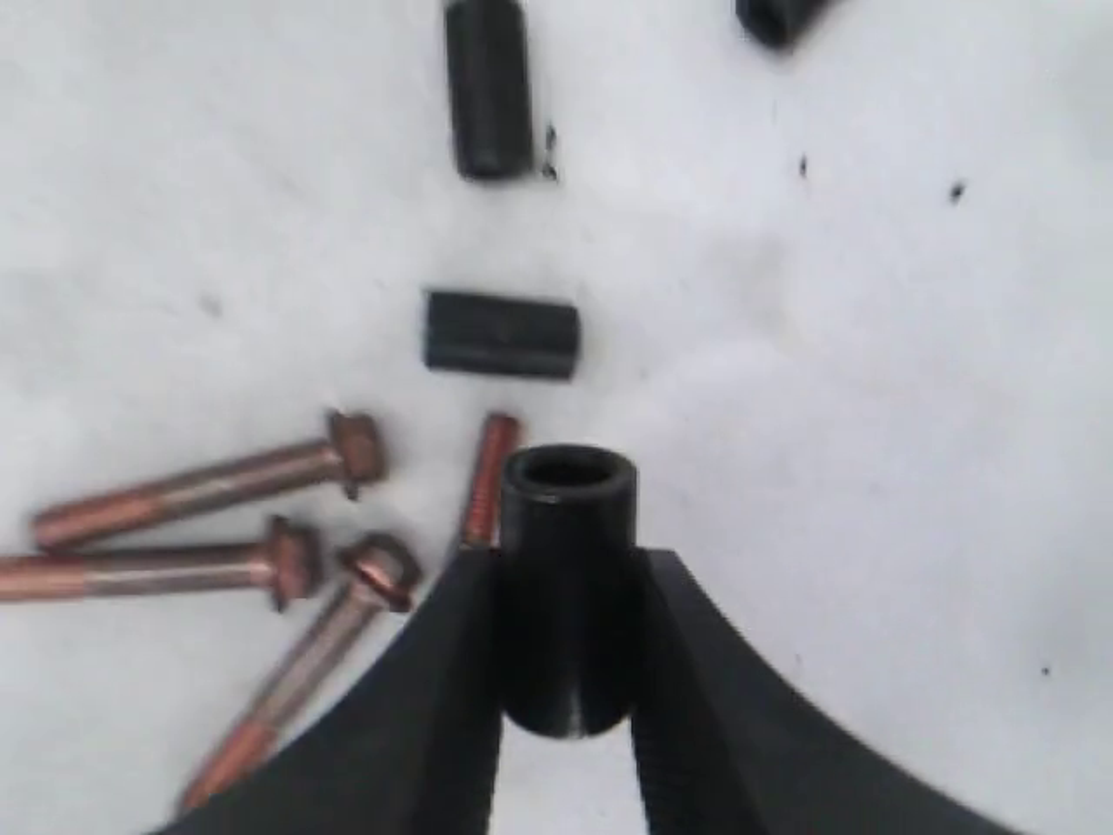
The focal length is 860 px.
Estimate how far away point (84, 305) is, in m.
0.191
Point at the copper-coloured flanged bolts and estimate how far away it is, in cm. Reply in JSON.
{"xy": [211, 493], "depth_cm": 19.3}
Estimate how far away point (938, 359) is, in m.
0.226
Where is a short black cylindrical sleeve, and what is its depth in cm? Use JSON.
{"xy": [569, 512], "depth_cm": 10.3}
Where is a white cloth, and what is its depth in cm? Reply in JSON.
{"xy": [905, 453], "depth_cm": 22.5}
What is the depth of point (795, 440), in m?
0.220
